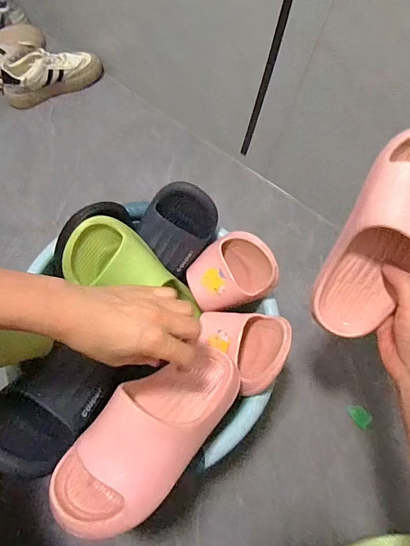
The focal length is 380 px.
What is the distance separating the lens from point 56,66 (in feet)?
2.71

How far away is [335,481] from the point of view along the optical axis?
63.8 cm

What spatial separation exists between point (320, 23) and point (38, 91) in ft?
2.13

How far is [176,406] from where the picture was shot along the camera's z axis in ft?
1.47

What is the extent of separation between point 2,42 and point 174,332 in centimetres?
87.7

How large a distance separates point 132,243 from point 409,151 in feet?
1.09

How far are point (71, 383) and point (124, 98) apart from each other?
0.73 m

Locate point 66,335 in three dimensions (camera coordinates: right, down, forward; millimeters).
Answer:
(-116, 51, 318)

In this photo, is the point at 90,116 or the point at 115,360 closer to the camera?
the point at 115,360

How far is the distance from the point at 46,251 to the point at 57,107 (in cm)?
50.3

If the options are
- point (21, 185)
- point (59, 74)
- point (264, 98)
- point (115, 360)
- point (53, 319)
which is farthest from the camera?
point (59, 74)

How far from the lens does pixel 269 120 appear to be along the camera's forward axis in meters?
0.73

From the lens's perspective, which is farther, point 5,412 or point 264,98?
point 264,98

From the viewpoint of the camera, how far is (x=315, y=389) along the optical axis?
675mm

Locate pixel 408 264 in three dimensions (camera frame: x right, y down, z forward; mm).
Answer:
(211, -11, 414)

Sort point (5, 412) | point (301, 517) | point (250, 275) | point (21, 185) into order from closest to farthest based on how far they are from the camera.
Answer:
point (5, 412)
point (250, 275)
point (301, 517)
point (21, 185)

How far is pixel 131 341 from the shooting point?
13.36 inches

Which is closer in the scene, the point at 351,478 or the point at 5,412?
the point at 5,412

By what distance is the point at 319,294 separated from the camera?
435 mm

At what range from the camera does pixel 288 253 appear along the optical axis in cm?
79.0

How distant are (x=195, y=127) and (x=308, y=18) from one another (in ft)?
1.14

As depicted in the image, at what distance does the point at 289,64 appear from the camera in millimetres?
612

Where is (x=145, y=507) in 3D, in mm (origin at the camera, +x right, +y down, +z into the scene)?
(-58, 216, 382)
